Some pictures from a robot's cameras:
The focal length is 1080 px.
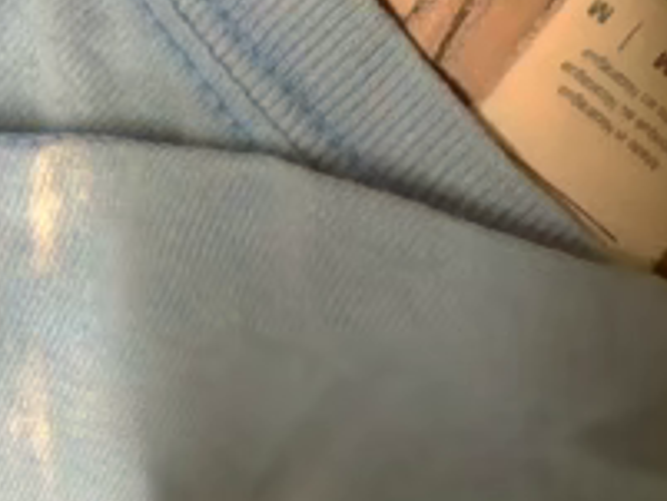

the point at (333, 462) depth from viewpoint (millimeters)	132
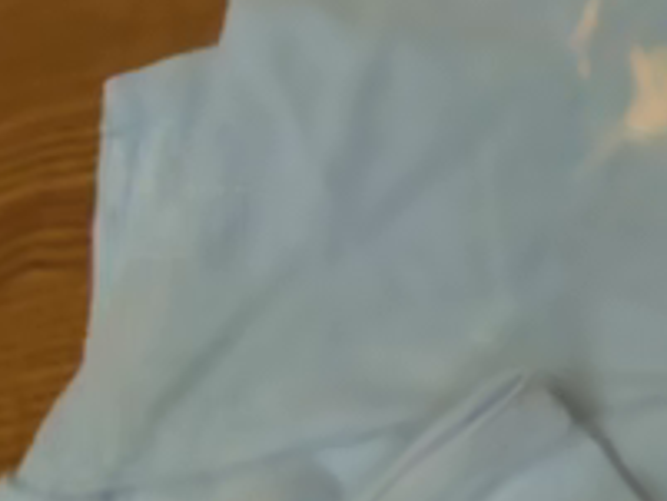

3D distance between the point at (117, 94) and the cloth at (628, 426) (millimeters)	150
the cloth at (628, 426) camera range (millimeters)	205
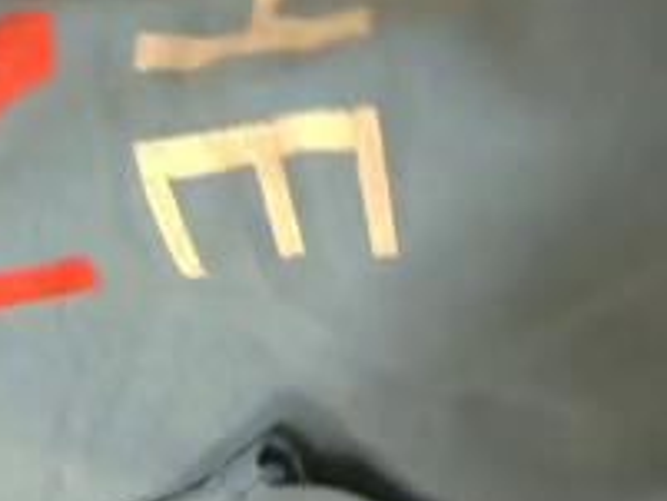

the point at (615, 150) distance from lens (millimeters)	132
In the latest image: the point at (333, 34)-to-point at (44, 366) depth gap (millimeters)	23
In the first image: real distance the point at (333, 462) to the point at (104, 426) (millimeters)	30
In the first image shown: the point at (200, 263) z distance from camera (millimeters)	129
